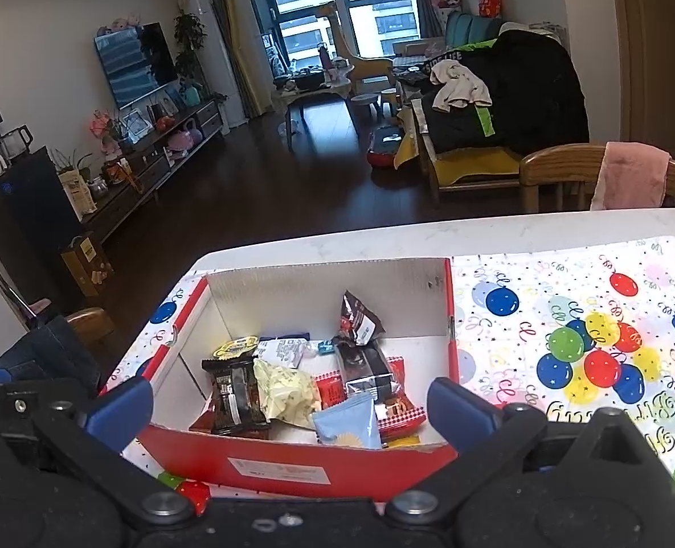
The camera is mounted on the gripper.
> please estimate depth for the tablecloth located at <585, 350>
0.408 metres
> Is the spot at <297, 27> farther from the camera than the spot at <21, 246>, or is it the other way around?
the spot at <297, 27>
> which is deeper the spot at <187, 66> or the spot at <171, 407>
the spot at <187, 66>
